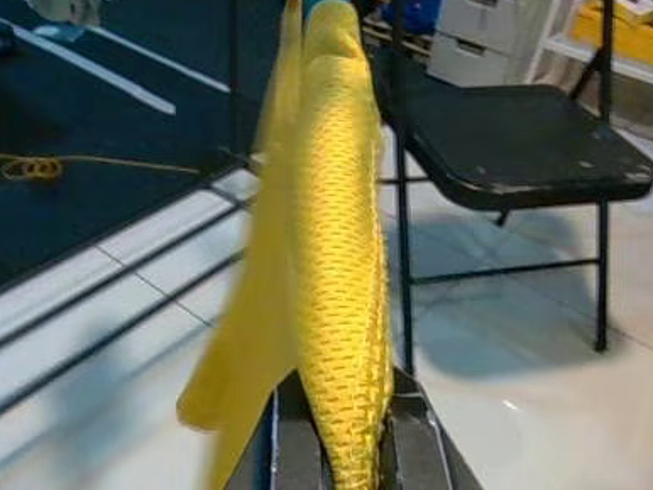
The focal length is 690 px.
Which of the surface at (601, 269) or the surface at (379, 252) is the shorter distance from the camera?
the surface at (379, 252)
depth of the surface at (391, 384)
about 85mm
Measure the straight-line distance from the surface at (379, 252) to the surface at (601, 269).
about 1294mm
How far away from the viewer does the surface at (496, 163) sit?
about 1045mm
